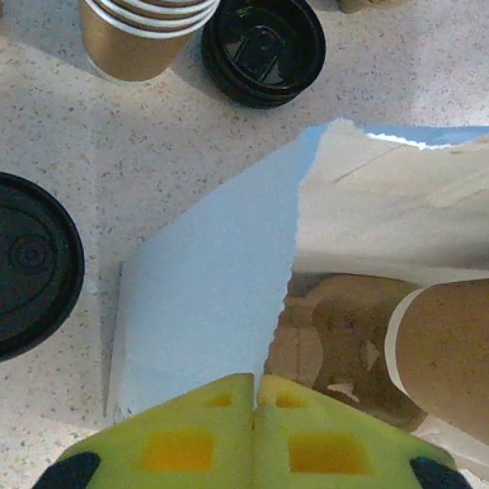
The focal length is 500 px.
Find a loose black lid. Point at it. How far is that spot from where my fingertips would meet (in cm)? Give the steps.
Where the fingertips would meet: pixel (253, 403), depth ≈ 9.3 cm
Loose black lid: pixel (263, 42), depth ≈ 37.6 cm
Ahead = object depth - fingertip depth = 37.6 - 9.3 = 28.3 cm
Right of the fingertips ≈ 1.2 cm
Down from the fingertips ≈ -17.1 cm
Straight-line distance = sqrt(ahead^2 + right^2 + down^2) = sqrt(28.3^2 + 1.2^2 + (-17.1)^2) = 33.1 cm
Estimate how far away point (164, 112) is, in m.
0.366
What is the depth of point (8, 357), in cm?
21.8
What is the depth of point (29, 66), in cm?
33.8
